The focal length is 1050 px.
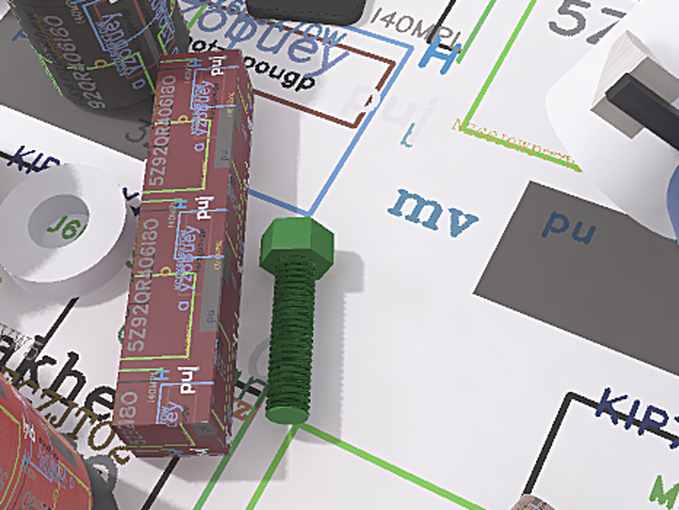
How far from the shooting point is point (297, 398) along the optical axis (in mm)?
460

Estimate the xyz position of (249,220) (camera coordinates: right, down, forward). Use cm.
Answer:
(-4.6, -1.8, 53.3)

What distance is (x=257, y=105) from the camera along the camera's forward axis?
570 mm

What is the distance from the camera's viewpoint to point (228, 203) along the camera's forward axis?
49.3 cm

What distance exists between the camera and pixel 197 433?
448 millimetres

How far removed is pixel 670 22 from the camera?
401mm

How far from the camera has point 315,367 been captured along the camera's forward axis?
48.9cm

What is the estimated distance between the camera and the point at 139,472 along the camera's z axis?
474 millimetres

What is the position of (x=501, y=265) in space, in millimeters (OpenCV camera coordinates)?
(78, 5, 503)

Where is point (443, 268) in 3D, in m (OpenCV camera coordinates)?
(0.050, 0.007, 0.506)

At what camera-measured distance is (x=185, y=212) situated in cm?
49.3

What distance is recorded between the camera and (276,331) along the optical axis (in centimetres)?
47.6
